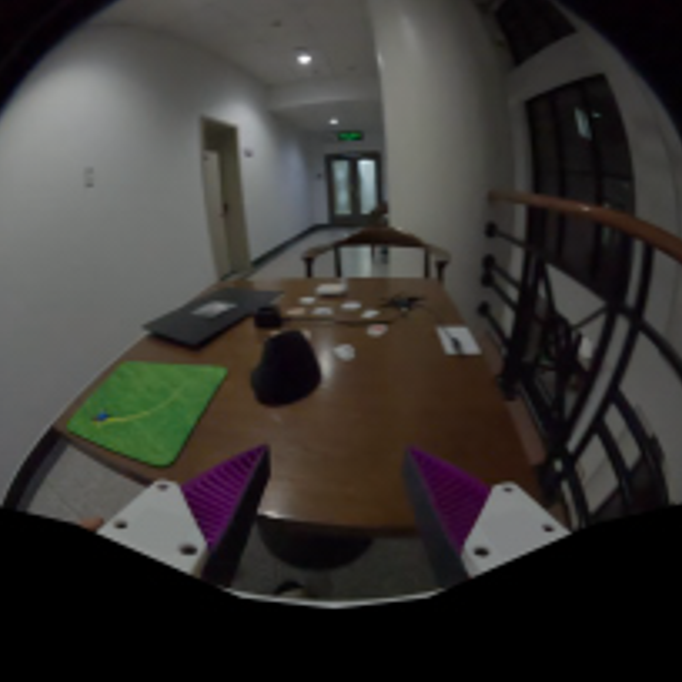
### What's farther from the viewpoint: the spot at pixel x=162, y=519 or the spot at pixel x=262, y=346? Answer in a sentence.
Of the spot at pixel x=162, y=519 and the spot at pixel x=262, y=346, the one farther from the camera is the spot at pixel x=262, y=346.

### Depth reading at the spot at pixel x=359, y=573? Answer in a sentence.
Looking through the camera, the spot at pixel x=359, y=573 is about 713 millimetres away.

### Which is the far one, the spot at pixel x=556, y=392 or the spot at pixel x=265, y=335? Answer in a sentence.
Of the two, the spot at pixel x=556, y=392 and the spot at pixel x=265, y=335, the farther is the spot at pixel x=556, y=392.

### What's the depth to the spot at pixel x=366, y=232? Answer in a sentence.
From the lens, the spot at pixel x=366, y=232 is about 1352 millimetres away.

### Taking depth into account, what's the distance between the spot at pixel x=265, y=335 and the spot at pixel x=162, y=519? Answer in a sentence.
The estimated distance from the spot at pixel x=162, y=519 to the spot at pixel x=265, y=335 is 489 millimetres.

### Report the depth value at the spot at pixel x=299, y=262. Answer in a sentence.
The depth at the spot at pixel x=299, y=262 is 3999 millimetres.

### What's the straight distance from the spot at pixel x=299, y=262 over to the spot at pixel x=366, y=232? Answer in a sentence.
A string stretched from the spot at pixel x=299, y=262 to the spot at pixel x=366, y=232 would measure 2801 millimetres.

### Measure the spot at pixel x=262, y=346 to the spot at pixel x=556, y=392, straight line. Answer in a sentence.
Between the spot at pixel x=262, y=346 and the spot at pixel x=556, y=392, the distance is 872 millimetres.

